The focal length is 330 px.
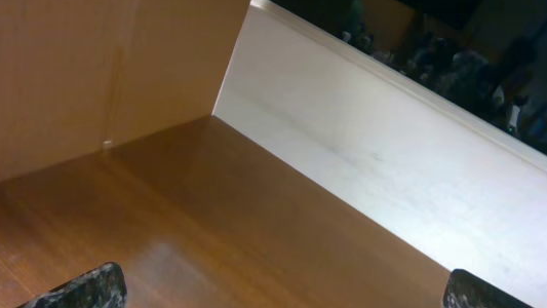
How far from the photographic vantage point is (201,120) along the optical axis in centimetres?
103.7

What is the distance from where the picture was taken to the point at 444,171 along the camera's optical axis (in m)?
0.842

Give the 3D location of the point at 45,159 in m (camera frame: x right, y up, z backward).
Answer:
(-0.416, -0.011, -0.630)

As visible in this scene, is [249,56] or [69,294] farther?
[249,56]

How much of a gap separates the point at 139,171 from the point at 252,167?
1.005ft

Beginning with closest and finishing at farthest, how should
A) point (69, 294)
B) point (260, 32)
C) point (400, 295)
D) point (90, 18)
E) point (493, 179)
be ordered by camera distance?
1. point (69, 294)
2. point (90, 18)
3. point (400, 295)
4. point (493, 179)
5. point (260, 32)

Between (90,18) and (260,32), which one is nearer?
(90,18)

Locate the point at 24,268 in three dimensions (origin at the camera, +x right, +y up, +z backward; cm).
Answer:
(-35.0, -16.1, -48.0)

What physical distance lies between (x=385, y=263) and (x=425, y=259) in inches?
6.76

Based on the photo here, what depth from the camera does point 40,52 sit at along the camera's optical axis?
0.514 metres

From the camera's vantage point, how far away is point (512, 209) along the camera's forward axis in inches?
31.38

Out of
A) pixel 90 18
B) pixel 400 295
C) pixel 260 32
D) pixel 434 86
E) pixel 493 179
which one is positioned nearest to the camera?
pixel 90 18

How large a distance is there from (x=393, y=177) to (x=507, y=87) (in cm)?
35.6

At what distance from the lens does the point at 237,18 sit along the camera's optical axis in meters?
0.919

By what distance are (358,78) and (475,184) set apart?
405mm

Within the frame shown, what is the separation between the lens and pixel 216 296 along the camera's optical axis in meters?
0.561

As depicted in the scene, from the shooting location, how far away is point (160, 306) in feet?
1.672

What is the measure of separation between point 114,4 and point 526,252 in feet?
3.515

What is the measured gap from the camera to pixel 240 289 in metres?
0.592

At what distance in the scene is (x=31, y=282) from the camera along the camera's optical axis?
0.468 metres

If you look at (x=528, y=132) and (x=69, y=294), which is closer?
(x=69, y=294)

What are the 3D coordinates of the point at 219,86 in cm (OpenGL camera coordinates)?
(-16.5, 20.6, -104.3)

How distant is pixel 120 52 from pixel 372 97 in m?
0.590
